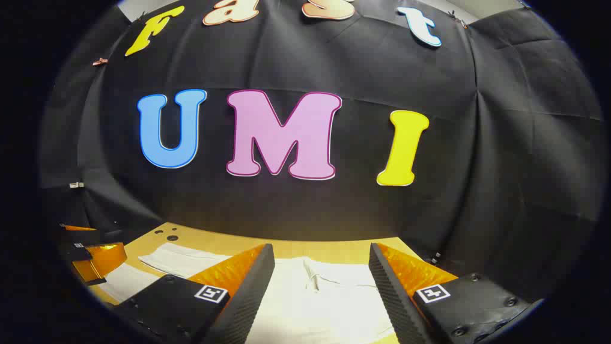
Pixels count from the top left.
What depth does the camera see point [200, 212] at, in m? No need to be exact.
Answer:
around 0.66 m
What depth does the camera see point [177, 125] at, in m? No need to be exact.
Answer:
around 0.53 m
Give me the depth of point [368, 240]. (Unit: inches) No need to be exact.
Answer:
around 29 in
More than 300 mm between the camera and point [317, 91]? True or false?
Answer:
true
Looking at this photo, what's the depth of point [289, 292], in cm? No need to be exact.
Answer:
around 42 cm
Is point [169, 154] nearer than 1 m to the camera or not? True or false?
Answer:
true
